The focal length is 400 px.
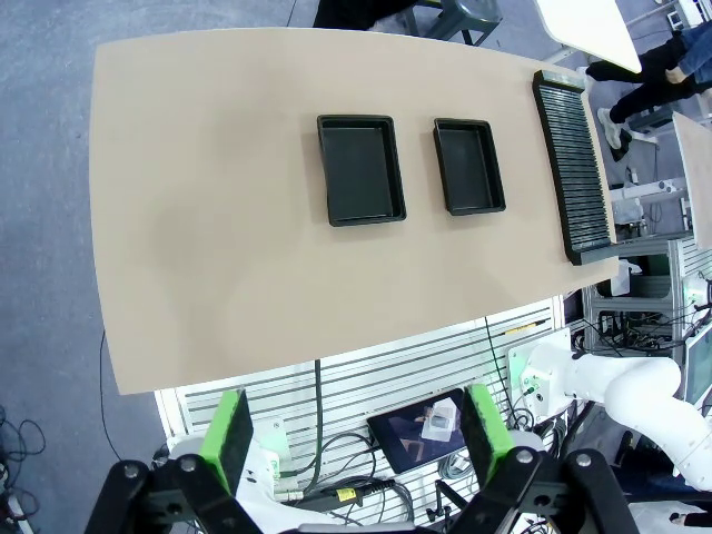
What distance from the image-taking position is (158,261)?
56.3cm

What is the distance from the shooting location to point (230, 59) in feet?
1.975

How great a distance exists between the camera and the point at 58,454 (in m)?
1.144

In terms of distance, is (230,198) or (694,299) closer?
(230,198)

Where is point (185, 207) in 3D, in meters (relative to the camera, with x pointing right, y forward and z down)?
(-0.266, 0.578, -0.100)

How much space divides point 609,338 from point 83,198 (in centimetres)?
263.0

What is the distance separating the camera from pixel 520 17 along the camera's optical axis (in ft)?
6.844

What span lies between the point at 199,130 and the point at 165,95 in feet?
0.299

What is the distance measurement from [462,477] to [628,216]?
7.150 ft

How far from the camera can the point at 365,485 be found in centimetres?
80.8

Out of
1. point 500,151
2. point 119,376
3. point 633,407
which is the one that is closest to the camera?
point 119,376

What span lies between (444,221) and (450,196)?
5.1 centimetres

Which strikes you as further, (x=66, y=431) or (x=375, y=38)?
(x=66, y=431)

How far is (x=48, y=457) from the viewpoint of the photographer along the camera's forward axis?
1.125 metres

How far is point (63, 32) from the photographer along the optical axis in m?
1.133

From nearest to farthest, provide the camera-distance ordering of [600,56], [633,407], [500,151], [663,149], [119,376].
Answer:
1. [119,376]
2. [633,407]
3. [500,151]
4. [600,56]
5. [663,149]

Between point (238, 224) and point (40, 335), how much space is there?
116.5cm

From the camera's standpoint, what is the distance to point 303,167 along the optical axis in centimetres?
64.8

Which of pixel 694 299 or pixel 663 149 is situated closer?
pixel 694 299

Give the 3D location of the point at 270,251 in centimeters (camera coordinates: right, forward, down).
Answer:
(-13.6, 62.7, -3.2)

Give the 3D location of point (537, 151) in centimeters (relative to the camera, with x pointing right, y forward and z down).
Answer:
(42.5, 84.6, -28.2)

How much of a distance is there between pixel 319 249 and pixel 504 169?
1.461 ft

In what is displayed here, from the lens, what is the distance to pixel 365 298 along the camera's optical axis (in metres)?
0.684
